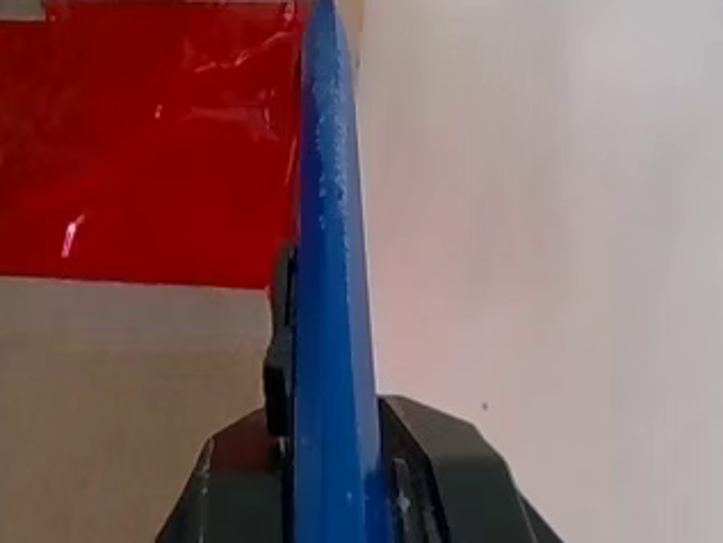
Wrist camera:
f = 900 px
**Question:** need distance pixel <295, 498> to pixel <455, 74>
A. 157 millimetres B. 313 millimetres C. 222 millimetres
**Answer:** A

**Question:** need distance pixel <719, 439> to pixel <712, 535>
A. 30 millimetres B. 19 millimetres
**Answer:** B

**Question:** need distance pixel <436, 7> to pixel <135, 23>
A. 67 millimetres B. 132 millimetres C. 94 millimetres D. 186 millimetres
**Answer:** C

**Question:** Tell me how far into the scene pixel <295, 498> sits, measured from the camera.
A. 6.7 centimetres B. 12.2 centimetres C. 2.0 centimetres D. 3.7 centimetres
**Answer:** A

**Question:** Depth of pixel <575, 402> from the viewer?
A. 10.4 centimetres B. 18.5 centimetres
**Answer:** B

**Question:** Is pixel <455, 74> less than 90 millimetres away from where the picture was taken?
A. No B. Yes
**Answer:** A

